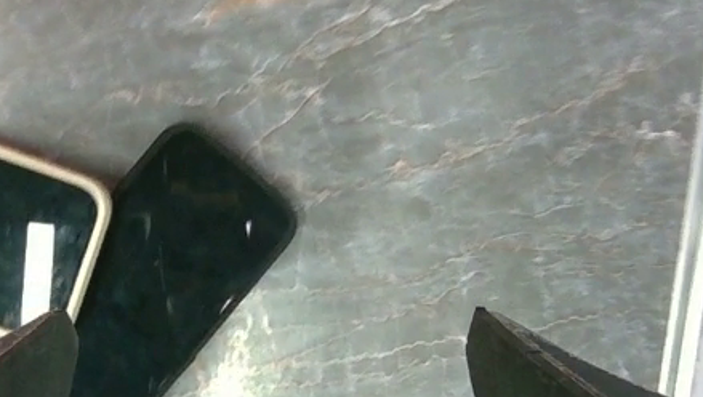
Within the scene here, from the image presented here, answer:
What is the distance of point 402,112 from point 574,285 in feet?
0.407

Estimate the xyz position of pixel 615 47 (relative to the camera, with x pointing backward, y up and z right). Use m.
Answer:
(-0.356, 0.073, 0.127)

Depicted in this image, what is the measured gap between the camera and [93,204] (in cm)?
28.3

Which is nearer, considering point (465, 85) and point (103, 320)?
point (103, 320)

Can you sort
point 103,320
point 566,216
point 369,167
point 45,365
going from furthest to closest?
1. point 566,216
2. point 369,167
3. point 103,320
4. point 45,365

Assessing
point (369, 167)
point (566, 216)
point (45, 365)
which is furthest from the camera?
point (566, 216)

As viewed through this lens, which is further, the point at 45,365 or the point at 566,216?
the point at 566,216

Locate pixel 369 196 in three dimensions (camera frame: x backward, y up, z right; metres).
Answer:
(-0.333, 0.001, 0.008)

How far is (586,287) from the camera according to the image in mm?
360

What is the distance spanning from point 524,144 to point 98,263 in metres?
0.210

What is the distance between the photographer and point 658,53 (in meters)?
0.361

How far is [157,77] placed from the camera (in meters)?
0.310

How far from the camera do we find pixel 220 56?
31.5cm

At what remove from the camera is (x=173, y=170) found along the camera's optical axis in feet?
1.000

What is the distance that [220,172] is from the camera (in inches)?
12.15

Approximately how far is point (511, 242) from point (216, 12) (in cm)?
17.9

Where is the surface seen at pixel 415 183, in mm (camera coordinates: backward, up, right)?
(-338, 7, 30)

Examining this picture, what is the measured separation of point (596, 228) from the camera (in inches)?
14.15

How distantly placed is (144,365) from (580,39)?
0.260 metres

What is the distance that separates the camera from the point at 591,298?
36.1cm

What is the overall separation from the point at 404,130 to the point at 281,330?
0.368ft

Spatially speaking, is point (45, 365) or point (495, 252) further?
point (495, 252)

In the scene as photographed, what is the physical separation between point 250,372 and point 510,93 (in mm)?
183
